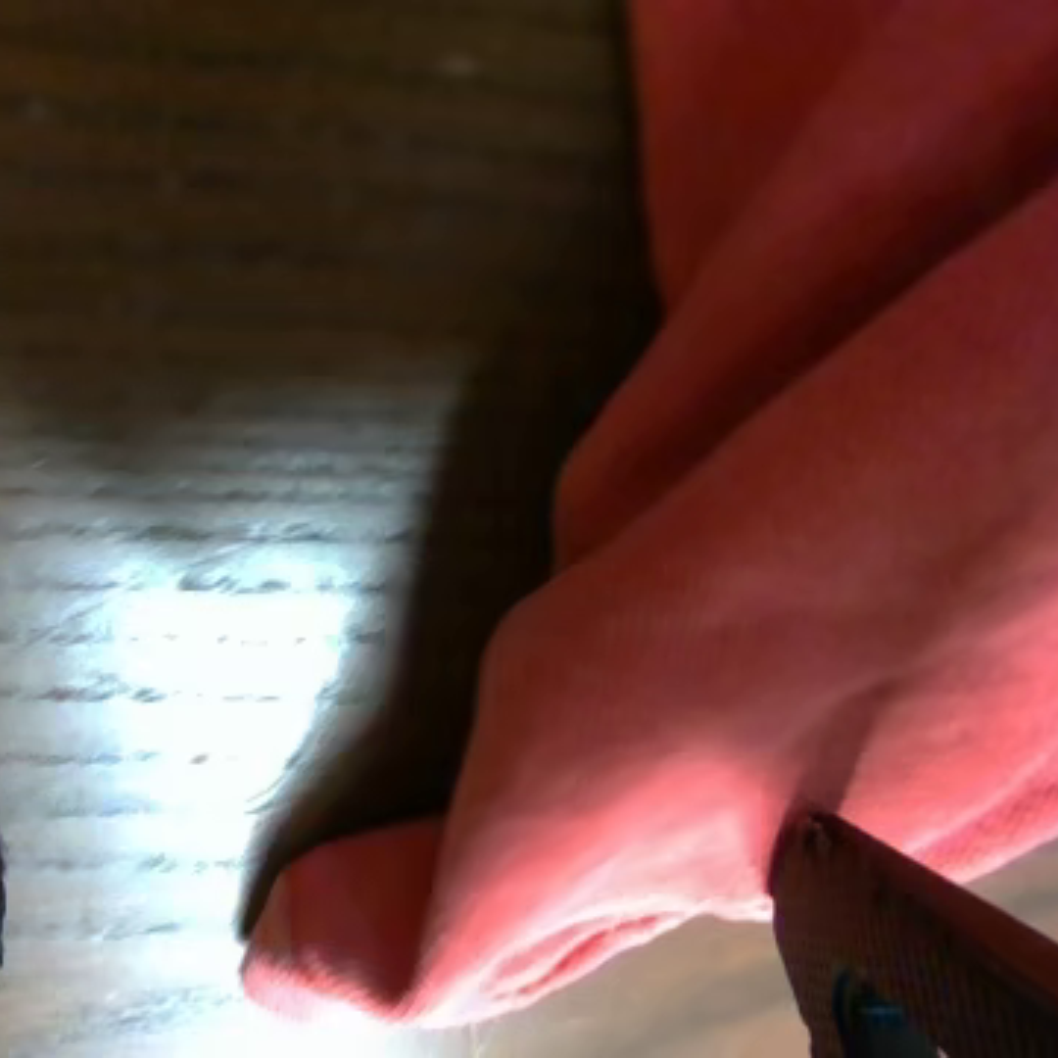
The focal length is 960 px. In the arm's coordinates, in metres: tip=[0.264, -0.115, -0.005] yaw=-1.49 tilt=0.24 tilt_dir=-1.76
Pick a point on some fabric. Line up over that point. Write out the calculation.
Fabric: at (930, 603)
Spot straight below the gripper: (381, 868)
Gap right in the picture ≈ 0.039 m
Gap up in the picture ≈ 0.036 m
Picture right, in the arm's axes = (cos(yaw), sin(yaw)) = (cos(-1.49), sin(-1.49)) = (0.081, -0.997)
Picture up, in the arm's axes = (-sin(yaw), cos(yaw)) = (0.997, 0.081)
Move = gap right * picture right + gap up * picture up = 0.039 * (0.081, -0.997) + 0.036 * (0.997, 0.081) = (0.039, -0.036) m
Target = tip + move = (0.264, -0.115) + (0.039, -0.036) = (0.303, -0.151) m
Distance to move = sqrt(0.039^2 + (-0.036)^2) = 0.053 m
Already lined up (within 0.02 m)? 0.053 >= 0.02, so no
